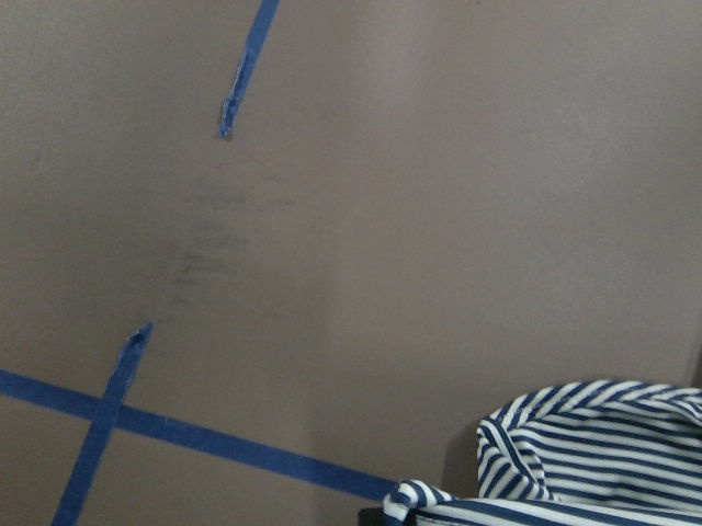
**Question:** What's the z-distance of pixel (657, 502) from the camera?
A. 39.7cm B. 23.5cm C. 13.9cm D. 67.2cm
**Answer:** B

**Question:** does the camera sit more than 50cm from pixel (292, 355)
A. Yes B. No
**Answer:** B

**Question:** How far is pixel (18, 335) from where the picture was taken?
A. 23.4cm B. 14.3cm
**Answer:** A

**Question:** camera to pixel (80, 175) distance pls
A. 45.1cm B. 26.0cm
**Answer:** B

